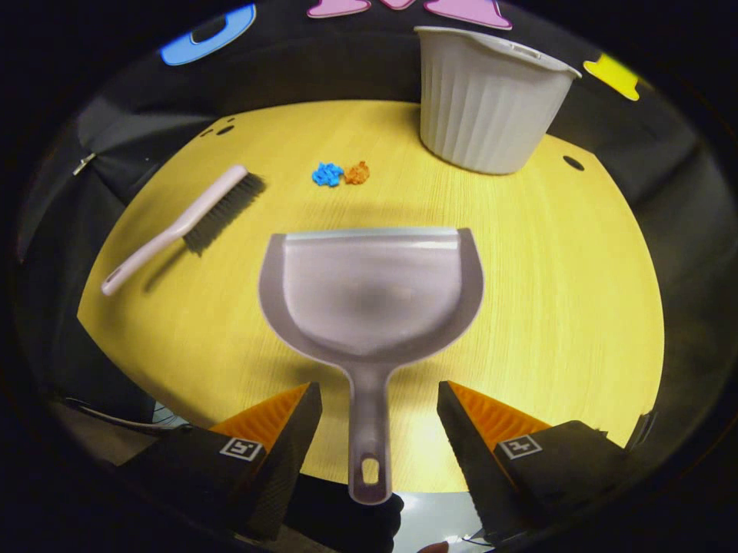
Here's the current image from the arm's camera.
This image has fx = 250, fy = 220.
1. What's the camera depth reading for the point at (320,184)? Roughly is fine. Say it as you would aloud.
Twelve inches.
2. What's the depth to the yellow table at (573,307)? Roughly is fine. Say it as you would aloud.
Eight inches.
3. How far from the camera would you say the grey dustpan at (370,292) is? Roughly is fine. Say it as you would aloud.
Nine inches.
4. what is distance of the small broom at (189,223) to the camera
Roughly is fine. Say it as you would aloud.
Nine inches.
5. From the camera, how far is the orange scrap at (357,173)? Roughly is fine. Say it as you would aloud.
Twelve inches.
6. From where this photo was taken, how far away is the blue scrap at (326,173)? Roughly is fine. Say it as you would aloud.
Twelve inches.
